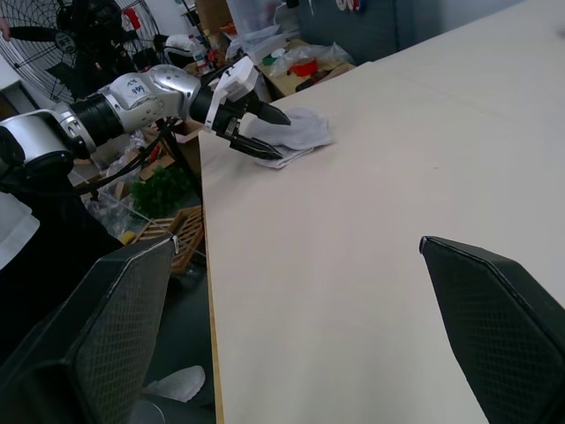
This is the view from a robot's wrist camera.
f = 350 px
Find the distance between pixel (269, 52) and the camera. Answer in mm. 1371
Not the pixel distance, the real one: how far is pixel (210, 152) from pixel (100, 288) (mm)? 587
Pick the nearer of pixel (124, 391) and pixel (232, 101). pixel (124, 391)
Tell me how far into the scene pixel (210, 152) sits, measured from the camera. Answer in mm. 634
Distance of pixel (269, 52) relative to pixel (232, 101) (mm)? 1047
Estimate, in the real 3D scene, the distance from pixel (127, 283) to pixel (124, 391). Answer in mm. 21
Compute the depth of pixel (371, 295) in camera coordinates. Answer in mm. 274
